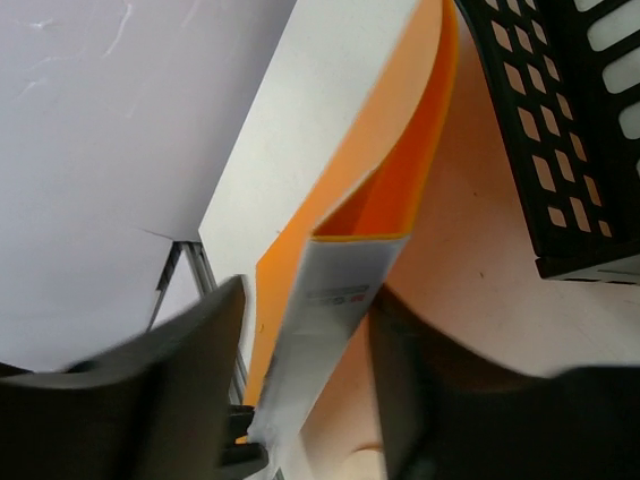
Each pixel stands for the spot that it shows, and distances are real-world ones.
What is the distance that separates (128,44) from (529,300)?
43.1 cm

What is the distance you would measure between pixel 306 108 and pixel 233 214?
0.163m

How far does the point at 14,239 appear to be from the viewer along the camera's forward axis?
531 millimetres

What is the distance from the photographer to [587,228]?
0.163m

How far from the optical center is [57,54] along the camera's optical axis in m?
0.420

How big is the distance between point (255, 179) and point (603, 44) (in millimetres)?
342

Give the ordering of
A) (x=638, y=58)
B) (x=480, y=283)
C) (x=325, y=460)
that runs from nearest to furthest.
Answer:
(x=638, y=58) < (x=480, y=283) < (x=325, y=460)

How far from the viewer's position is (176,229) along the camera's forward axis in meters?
0.622

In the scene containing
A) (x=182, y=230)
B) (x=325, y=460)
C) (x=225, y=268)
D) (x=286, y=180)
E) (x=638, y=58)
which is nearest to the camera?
(x=638, y=58)

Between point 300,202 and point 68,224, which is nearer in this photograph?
point 300,202

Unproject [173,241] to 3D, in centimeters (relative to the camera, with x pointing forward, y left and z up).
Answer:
(63.7, 20.9, -0.2)

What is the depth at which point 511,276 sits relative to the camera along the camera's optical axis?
23.4 cm

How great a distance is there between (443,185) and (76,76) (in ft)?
1.251

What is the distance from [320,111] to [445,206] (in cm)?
17.0

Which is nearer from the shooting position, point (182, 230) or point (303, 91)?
point (303, 91)

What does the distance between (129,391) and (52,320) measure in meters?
0.687

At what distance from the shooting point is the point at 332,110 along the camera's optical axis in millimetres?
377

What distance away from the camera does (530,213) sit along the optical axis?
138 mm

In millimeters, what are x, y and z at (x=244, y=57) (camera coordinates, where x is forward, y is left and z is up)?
(495, 85, 205)

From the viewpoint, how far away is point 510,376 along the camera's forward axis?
7.2 centimetres

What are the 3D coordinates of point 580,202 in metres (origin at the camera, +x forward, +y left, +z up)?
(0.168, -0.100, 0.015)

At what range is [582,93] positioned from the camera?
0.207m

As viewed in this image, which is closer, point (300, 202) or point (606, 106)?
point (606, 106)
